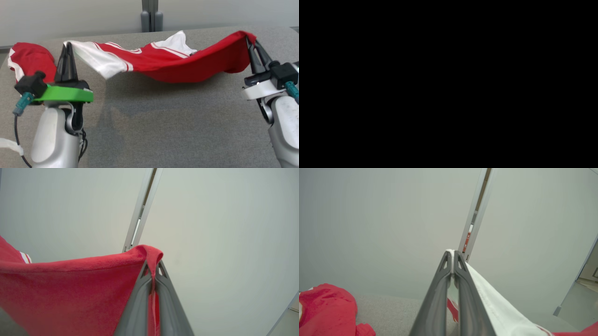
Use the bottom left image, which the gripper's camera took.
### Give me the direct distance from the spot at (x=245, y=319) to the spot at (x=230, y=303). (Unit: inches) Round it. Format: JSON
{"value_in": 6}

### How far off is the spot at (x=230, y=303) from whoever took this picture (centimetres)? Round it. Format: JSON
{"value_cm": 65}

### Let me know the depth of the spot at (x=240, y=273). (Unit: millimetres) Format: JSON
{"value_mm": 618}

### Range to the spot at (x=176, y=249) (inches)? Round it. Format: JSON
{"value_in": 25}

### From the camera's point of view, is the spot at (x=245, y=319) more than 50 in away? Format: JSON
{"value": false}

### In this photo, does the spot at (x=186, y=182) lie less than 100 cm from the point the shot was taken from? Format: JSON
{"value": true}

